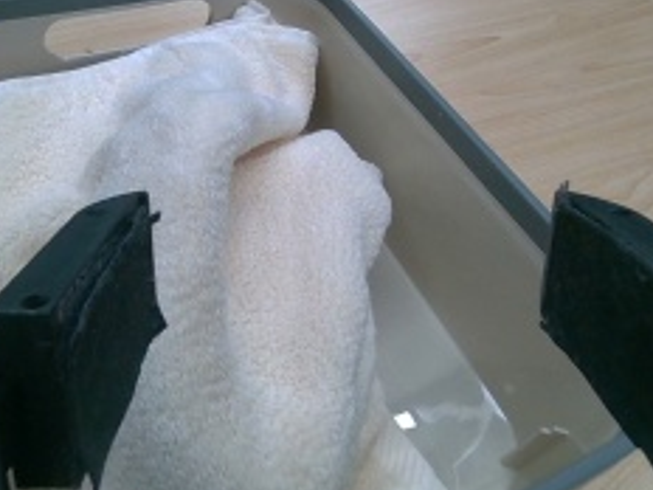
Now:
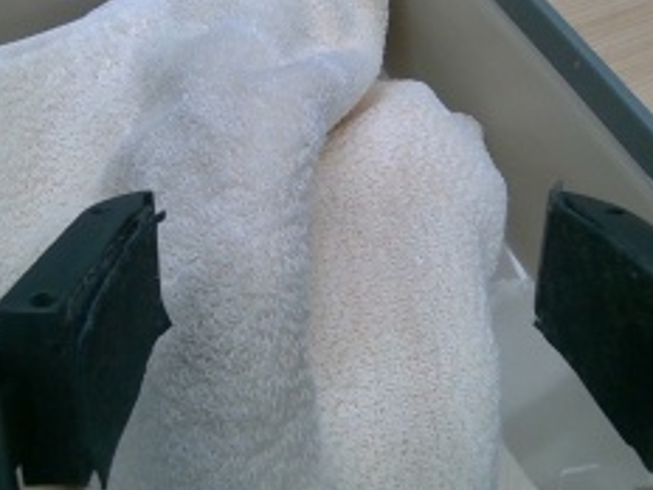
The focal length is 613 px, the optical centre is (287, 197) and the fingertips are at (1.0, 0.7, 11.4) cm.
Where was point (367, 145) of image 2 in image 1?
[285, 161]
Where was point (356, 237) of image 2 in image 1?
[271, 220]
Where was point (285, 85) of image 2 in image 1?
[223, 97]
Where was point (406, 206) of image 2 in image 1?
[309, 198]
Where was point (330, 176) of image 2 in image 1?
[255, 179]
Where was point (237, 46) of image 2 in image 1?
[193, 81]
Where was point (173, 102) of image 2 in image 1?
[141, 113]
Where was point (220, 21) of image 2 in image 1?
[184, 73]
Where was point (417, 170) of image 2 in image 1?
[320, 176]
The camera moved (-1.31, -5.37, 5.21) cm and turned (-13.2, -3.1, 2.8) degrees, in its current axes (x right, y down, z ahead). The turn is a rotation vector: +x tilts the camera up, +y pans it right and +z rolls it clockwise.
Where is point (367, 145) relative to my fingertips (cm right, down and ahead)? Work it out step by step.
In image 1: (285, 161)
Lens distortion: small
Corrected for the turn = (285, 161) rotated by (13.2, 3.1, -2.8) degrees = (314, 14)
Shift in y = 14 - 145 = -131 px
Pixels from centre = 14 - 197 = -183 px
Depth = (focal length * move down - pixels from centre * move ahead) / shift = (613 * (-5.37) - (-183) * 5.21) / (-131) = (-3291.81 - (-953.43)) / (-131) = -2338.38 / (-131) = 17.9 cm
Right of the camera = (x - centre x) * depth / focal length = (367 - 287) * 17.9 / 613 = 2.3 cm
Down from the camera = (y - centre y) * depth / focal length = (145 - 197) * 17.9 / 613 = -1.5 cm
From the fingertips = (right, down, depth) - fingertips = (2.3, -1.5, 17.9) - (1.0, 0.7, 11.4) = (1.3, -2.2, 6.5) cm
Would the fingertips close on that exact spot? no
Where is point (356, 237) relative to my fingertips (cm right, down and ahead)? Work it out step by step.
In image 1: (271, 220)
Lens distortion: small
Corrected for the turn = (271, 220) rotated by (13.2, 3.1, -2.8) degrees = (302, 77)
Shift in y = 77 - 237 = -160 px
Pixels from centre = 77 - 197 = -120 px
Depth = (focal length * move down - pixels from centre * move ahead) / shift = (613 * (-5.37) - (-120) * 5.21) / (-160) = (-3291.81 - (-625.2)) / (-160) = -2666.61 / (-160) = 16.7 cm
Right of the camera = (x - centre x) * depth / focal length = (356 - 287) * 16.7 / 613 = 1.9 cm
Down from the camera = (y - centre y) * depth / focal length = (237 - 197) * 16.7 / 613 = 1.1 cm
From the fingertips = (right, down, depth) - fingertips = (1.9, 1.1, 16.7) - (1.0, 0.7, 11.4) = (0.9, 0.4, 5.3) cm
Would the fingertips close on that exact spot? no
